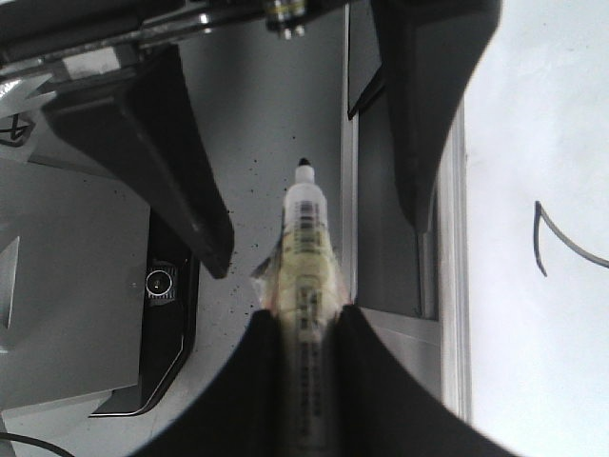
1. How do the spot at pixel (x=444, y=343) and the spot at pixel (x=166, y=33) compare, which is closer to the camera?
spot at pixel (x=166, y=33)
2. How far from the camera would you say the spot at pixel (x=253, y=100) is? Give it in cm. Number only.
119.2
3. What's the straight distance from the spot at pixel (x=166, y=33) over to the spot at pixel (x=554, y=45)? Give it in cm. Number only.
25.4
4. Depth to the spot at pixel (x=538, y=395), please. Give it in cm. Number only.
27.0
